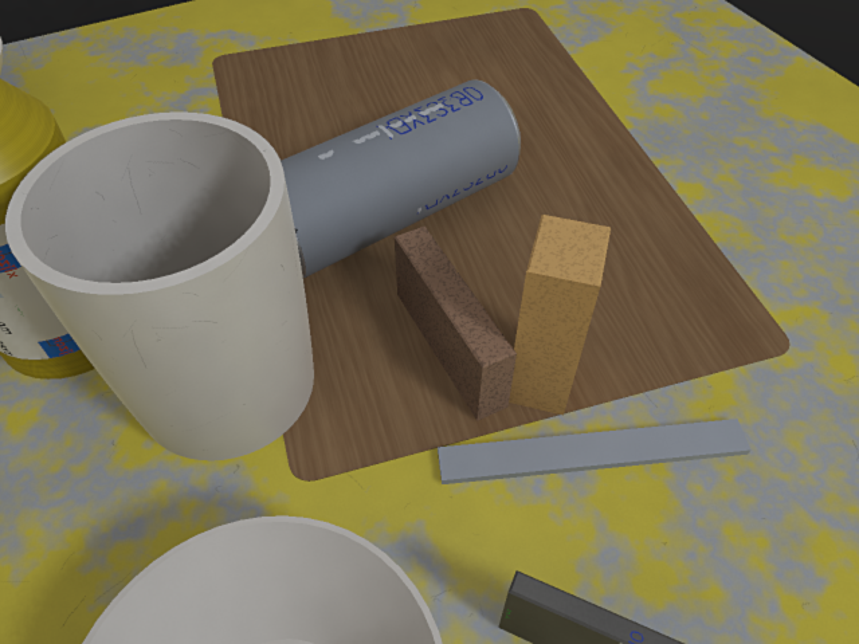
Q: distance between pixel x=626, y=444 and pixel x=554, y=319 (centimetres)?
6.9
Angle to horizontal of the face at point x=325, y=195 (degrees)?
38
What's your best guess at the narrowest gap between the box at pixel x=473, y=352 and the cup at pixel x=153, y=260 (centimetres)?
4.7
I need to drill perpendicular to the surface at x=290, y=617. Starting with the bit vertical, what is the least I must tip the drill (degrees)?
55
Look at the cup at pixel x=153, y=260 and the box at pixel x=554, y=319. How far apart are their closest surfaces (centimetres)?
7.8
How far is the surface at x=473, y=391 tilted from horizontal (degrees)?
90
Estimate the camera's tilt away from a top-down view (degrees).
38
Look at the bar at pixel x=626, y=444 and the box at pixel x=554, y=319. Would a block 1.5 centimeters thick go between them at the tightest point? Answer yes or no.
No
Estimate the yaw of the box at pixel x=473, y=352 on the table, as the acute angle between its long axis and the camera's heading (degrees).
27
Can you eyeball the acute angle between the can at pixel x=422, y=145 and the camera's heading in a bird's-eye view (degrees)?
54
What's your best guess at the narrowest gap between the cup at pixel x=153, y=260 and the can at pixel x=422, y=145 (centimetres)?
1.4
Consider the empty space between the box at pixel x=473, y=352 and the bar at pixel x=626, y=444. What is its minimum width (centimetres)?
1.2
